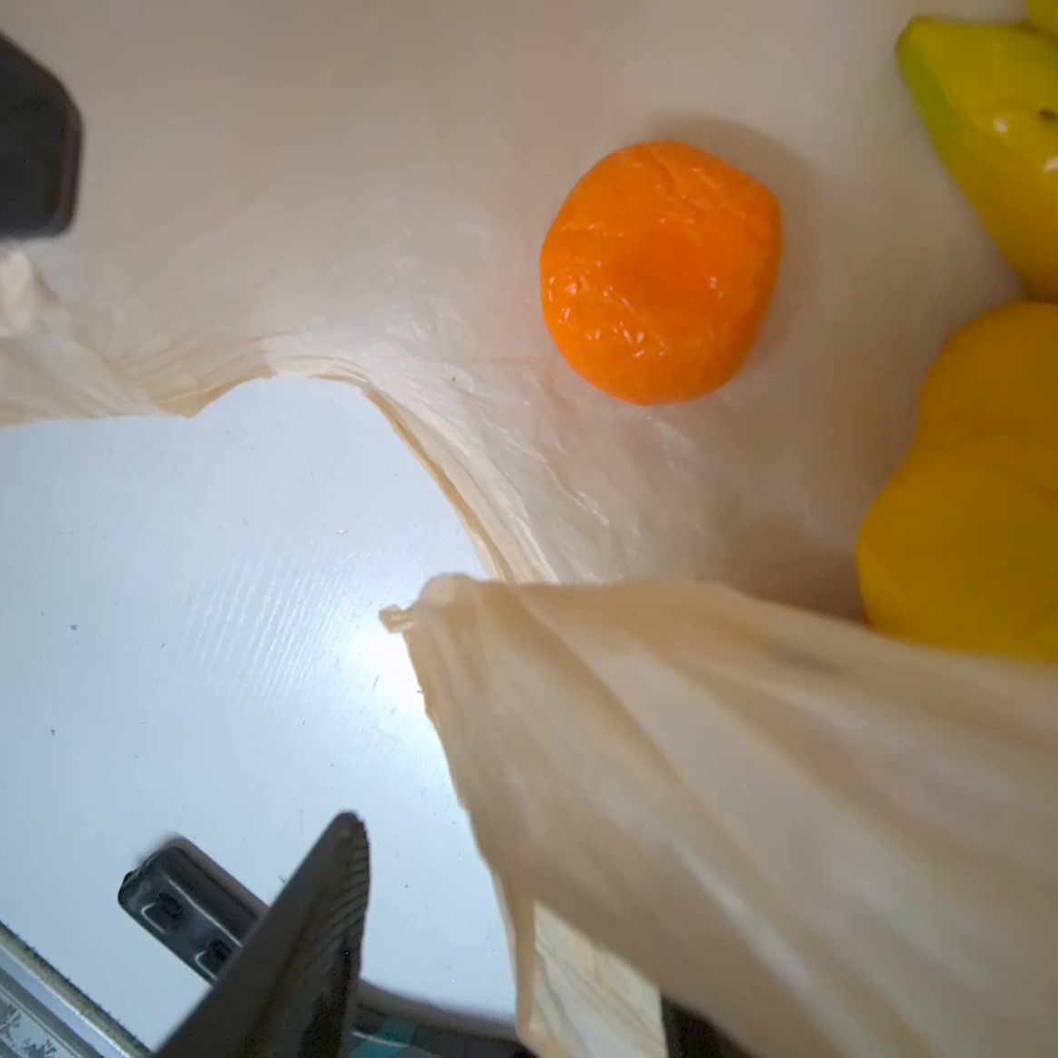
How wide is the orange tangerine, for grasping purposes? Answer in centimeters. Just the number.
5.6
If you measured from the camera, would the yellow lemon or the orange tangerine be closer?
yellow lemon
